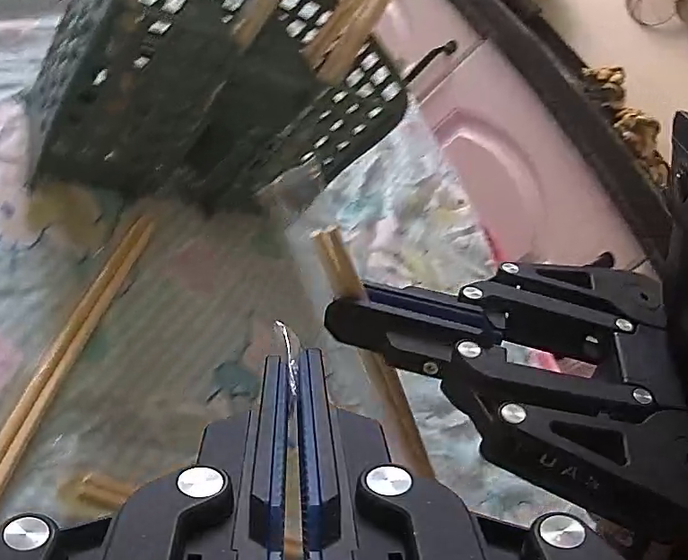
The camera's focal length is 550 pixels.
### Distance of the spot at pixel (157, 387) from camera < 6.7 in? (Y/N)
N

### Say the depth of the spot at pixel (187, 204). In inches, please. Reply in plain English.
From where the picture was taken, the spot at pixel (187, 204) is about 11.8 in away.

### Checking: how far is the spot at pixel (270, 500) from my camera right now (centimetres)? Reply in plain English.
The camera sees the spot at pixel (270, 500) at a depth of 8.3 cm.

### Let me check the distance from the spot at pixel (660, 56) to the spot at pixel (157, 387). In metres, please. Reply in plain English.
The estimated distance from the spot at pixel (157, 387) to the spot at pixel (660, 56) is 1.244 m.

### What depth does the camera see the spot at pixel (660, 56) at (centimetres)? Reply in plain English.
The spot at pixel (660, 56) appears at a camera distance of 101.9 cm.

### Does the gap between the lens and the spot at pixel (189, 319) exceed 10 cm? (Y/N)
Y

